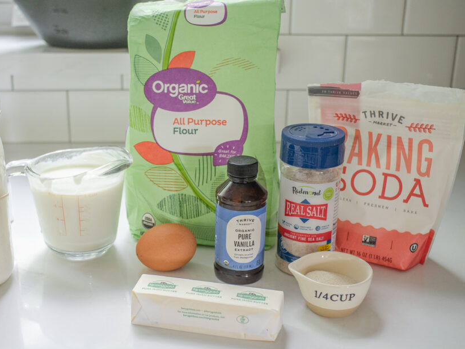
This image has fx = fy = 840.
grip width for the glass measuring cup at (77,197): 101 mm
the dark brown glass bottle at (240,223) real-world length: 109 mm
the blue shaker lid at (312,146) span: 53 mm
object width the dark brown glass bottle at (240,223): 42 mm
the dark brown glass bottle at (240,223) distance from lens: 713 mm
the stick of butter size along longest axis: 120 mm
